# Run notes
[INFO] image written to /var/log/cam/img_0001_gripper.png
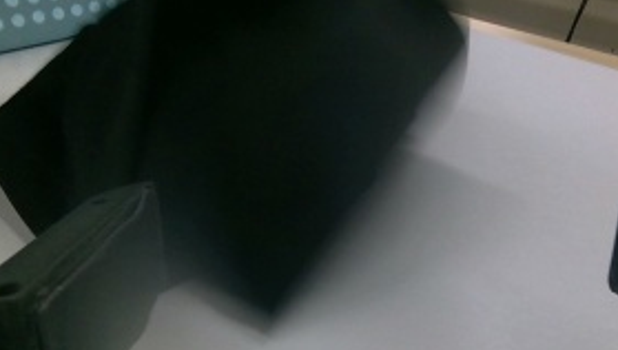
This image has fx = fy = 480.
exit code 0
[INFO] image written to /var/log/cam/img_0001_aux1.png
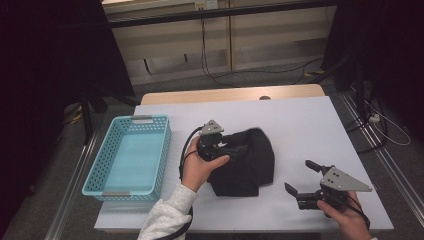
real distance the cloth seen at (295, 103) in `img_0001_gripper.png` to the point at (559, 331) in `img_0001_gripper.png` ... 0.133 m
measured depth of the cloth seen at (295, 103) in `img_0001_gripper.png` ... 0.189 m
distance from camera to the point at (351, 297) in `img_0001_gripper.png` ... 0.191 m
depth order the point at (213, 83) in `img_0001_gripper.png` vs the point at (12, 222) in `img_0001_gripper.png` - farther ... the point at (12, 222) in `img_0001_gripper.png`
